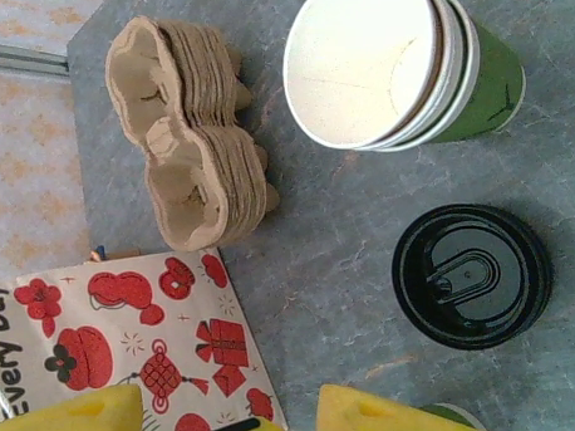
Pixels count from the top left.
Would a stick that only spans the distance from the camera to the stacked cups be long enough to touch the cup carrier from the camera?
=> no
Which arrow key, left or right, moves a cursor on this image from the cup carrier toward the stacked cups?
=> right
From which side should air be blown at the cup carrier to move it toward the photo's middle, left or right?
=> left
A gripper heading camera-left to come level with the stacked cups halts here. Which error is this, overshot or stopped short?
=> overshot
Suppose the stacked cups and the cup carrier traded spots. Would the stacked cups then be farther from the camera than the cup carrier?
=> yes
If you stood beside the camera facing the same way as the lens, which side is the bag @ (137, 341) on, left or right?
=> left
